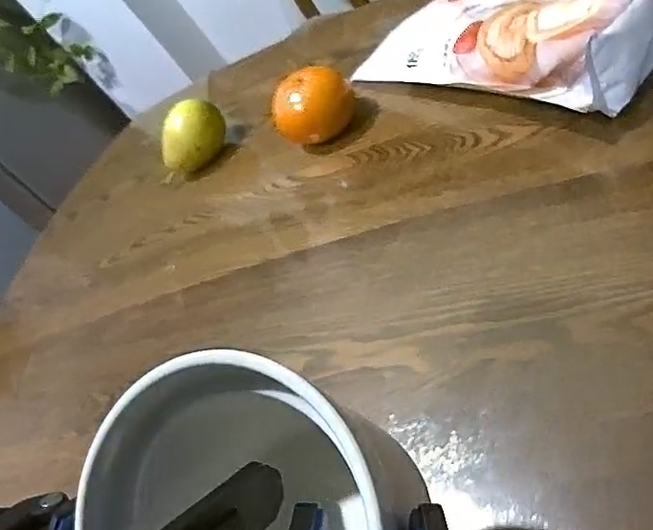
Which is closer to where the photo was taken from, the surface at column 67, row 30 or the surface at column 630, row 360?
[A] the surface at column 67, row 30
[B] the surface at column 630, row 360
=> B
If you measured straight from the surface at column 528, row 180 to the surface at column 346, row 515 with a ruler, what would you get?
[A] 9.2in
[B] 16.3in
=> A
Depth estimate for the surface at column 151, row 472, please.
[A] 3.5in
[B] 5.7in
=> B
